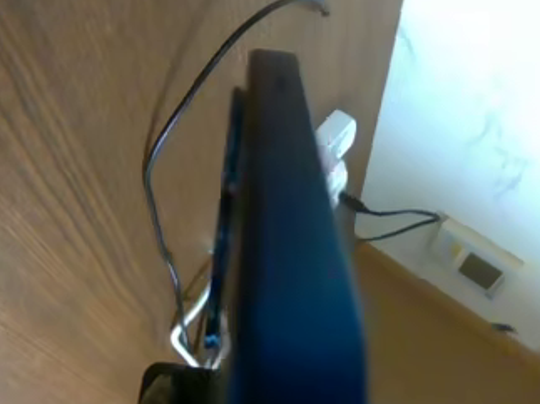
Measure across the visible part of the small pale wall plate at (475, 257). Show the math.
True span: about 11.8 cm
Opposite edges: (436, 233), (506, 279)
Span in pixels = sqrt((506 - 436)^2 + (279 - 233)^2) = 84 px
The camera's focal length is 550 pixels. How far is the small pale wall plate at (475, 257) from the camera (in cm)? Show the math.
Distance from the camera = focal length * true span / span in pixels = 550 * 11.8 / 84 = 77.3 cm
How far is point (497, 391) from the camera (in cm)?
87.3
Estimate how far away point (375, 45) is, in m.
0.58
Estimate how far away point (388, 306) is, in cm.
98.2
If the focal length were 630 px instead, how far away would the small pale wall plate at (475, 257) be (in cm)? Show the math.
Distance from the camera = focal length * true span / span in pixels = 630 * 11.8 / 84 = 88.5 cm
